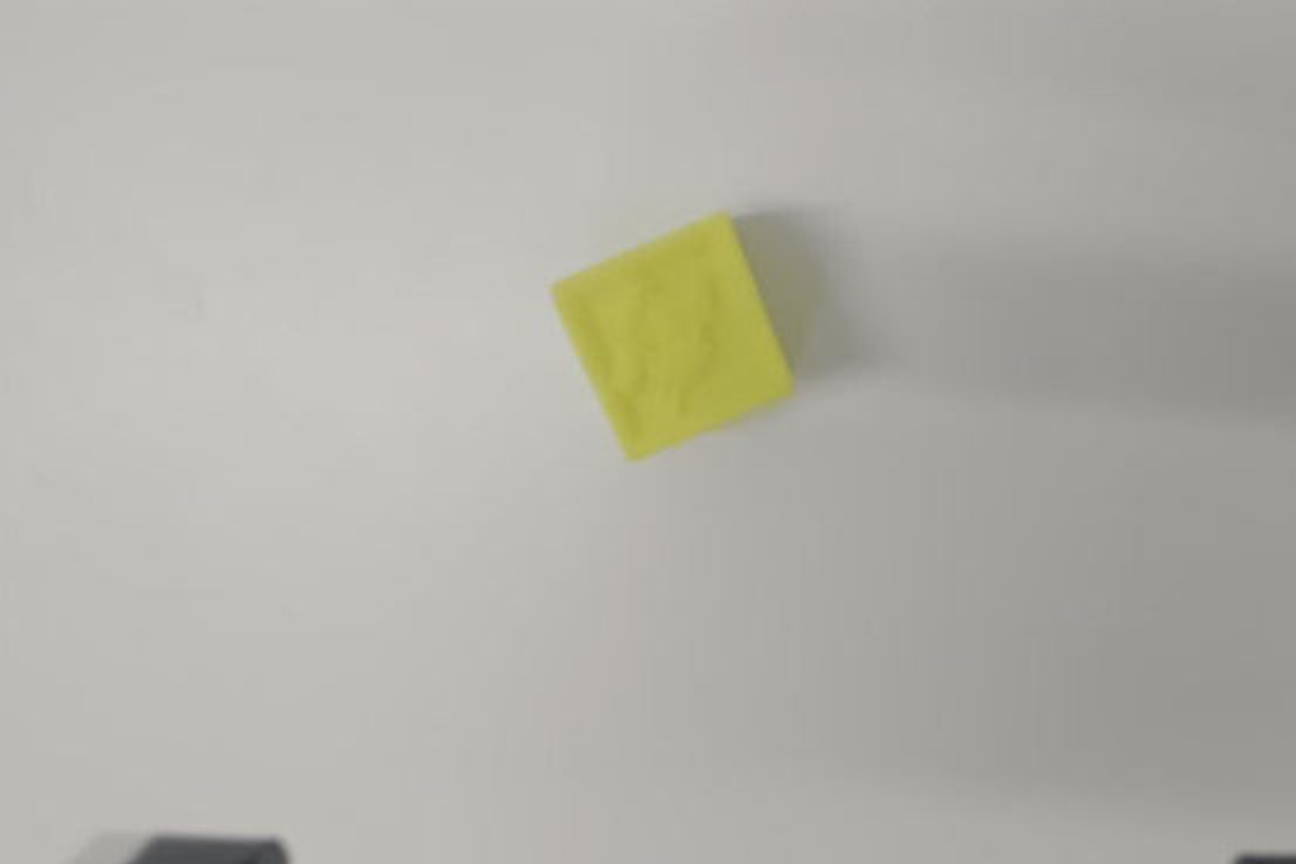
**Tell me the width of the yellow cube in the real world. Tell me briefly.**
roughly 5.3 centimetres

